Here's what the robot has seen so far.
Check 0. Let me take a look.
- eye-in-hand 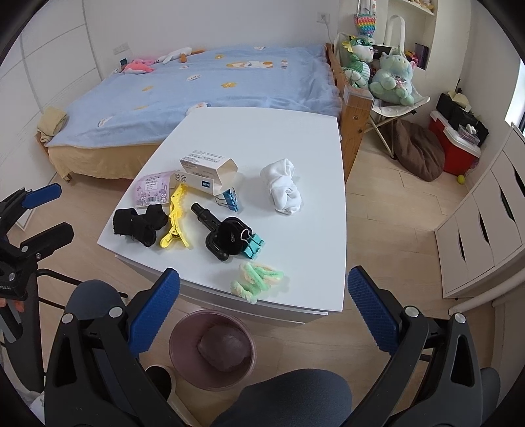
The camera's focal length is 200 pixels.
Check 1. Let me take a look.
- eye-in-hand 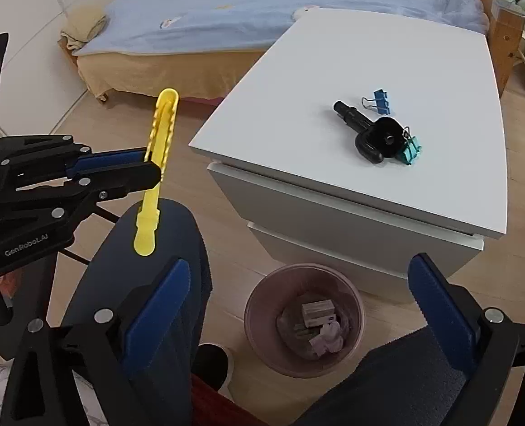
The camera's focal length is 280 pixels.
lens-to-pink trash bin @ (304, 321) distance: 60.3cm
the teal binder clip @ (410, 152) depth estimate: 22.2cm
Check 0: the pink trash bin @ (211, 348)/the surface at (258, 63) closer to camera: the pink trash bin @ (211, 348)
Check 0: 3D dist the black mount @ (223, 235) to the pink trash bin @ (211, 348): 50.2cm
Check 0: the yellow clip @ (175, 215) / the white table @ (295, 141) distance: 23.1cm
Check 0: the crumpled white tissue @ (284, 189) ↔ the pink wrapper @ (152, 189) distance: 18.8cm
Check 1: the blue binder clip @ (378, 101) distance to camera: 25.4cm
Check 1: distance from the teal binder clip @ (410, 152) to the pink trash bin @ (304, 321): 49.0cm
